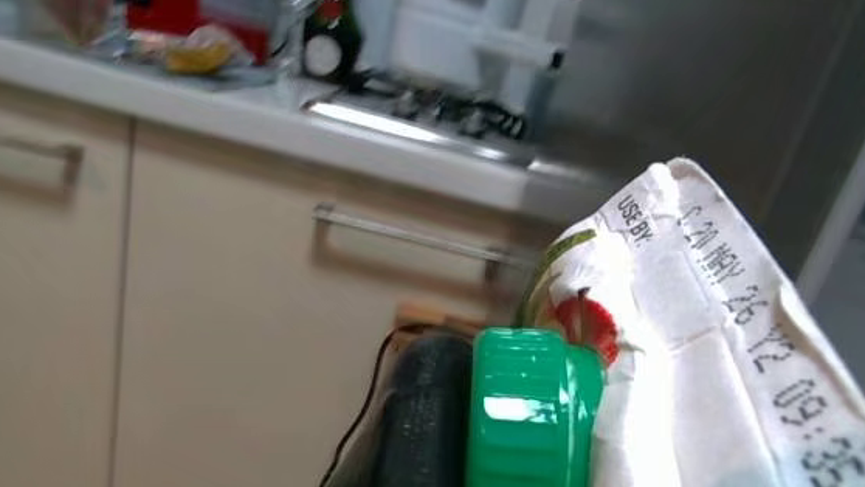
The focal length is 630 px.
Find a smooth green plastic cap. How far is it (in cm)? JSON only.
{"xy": [538, 383], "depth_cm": 6.8}
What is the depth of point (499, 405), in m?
0.066
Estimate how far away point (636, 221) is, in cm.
8.9
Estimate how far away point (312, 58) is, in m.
0.990
